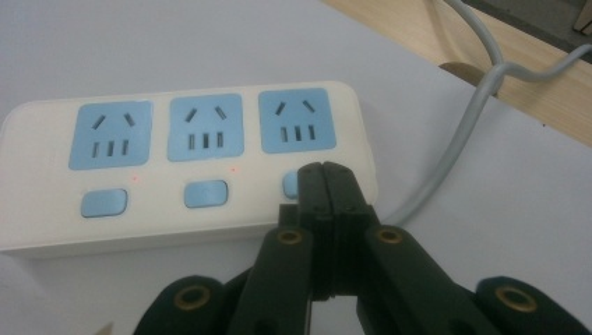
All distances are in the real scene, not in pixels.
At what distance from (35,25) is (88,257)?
164 millimetres

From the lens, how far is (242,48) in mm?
199

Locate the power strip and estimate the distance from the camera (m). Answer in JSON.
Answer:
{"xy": [182, 161], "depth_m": 0.134}

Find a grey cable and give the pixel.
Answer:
[469,122]

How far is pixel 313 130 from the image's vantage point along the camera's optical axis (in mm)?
143

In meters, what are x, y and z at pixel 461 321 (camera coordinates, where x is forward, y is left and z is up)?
(0.048, -0.026, -0.025)

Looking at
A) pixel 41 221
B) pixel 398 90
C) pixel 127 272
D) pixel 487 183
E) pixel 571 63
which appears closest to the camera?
pixel 41 221

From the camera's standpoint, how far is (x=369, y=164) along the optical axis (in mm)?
139

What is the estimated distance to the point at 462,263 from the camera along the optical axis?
15.2 centimetres

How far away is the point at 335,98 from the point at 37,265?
0.539ft

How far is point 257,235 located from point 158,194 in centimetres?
4.7

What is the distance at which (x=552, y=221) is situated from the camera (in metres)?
0.162

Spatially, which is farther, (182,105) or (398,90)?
(398,90)

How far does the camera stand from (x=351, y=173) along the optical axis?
3.83 inches

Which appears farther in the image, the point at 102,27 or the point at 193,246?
the point at 102,27

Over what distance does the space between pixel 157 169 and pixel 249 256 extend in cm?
5.9

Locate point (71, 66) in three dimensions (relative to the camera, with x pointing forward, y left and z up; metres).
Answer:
(0.188, 0.140, 0.063)

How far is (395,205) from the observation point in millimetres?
162

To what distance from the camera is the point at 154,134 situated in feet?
0.454
